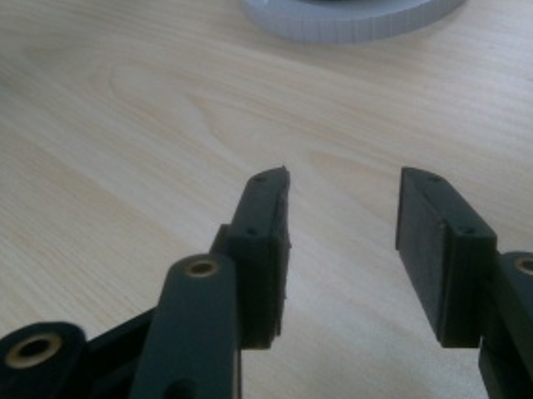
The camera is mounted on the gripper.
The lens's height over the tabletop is 6 in.
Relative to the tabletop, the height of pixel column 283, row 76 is 0 in.
